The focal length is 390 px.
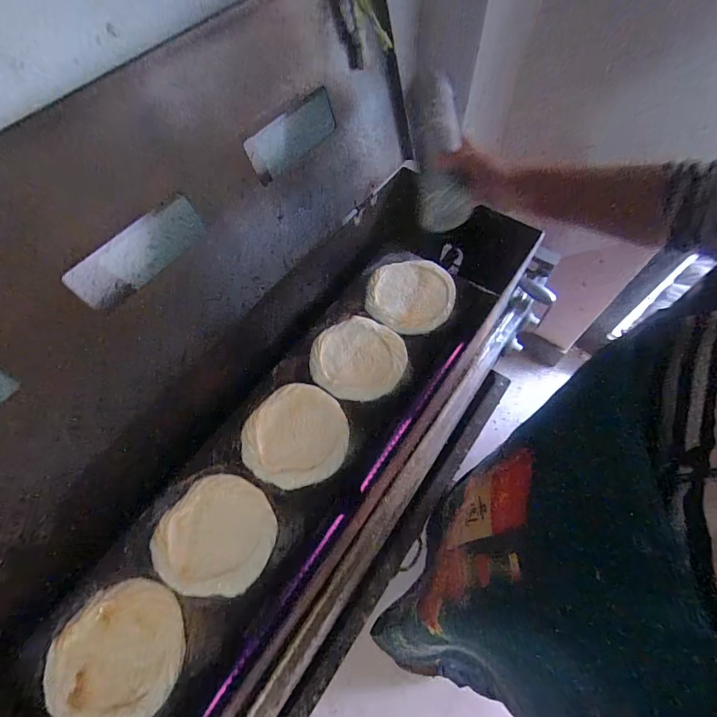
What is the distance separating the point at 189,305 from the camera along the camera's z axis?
516 millimetres

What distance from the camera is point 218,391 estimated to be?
54.1 cm

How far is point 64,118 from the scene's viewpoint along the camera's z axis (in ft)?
1.071

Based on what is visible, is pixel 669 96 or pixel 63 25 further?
pixel 669 96

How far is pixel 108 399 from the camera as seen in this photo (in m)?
0.464

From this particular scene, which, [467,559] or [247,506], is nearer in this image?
[467,559]

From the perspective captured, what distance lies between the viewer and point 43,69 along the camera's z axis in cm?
30.6

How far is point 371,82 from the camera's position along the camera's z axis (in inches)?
22.43

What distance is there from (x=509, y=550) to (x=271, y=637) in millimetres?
420

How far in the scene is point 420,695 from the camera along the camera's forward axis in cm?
109.4

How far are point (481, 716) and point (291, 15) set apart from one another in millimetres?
1579

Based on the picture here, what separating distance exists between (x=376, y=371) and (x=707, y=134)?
774 millimetres

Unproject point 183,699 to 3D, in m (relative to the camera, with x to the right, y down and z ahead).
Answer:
(-0.234, 0.455, 0.523)

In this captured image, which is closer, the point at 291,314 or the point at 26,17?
the point at 26,17

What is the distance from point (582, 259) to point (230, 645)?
1171mm

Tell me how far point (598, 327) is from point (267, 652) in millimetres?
1366

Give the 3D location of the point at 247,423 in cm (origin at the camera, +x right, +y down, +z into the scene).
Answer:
(-15.4, 8.9, 54.0)

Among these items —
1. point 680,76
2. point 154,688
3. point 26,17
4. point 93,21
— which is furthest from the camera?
point 680,76

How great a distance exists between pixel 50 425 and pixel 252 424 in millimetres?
224

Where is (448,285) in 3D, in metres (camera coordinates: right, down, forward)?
(0.153, -0.123, 0.663)

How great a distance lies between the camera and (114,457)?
1.562 ft

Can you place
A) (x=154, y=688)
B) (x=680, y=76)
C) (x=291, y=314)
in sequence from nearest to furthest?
1. (x=154, y=688)
2. (x=291, y=314)
3. (x=680, y=76)

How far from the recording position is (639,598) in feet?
0.660
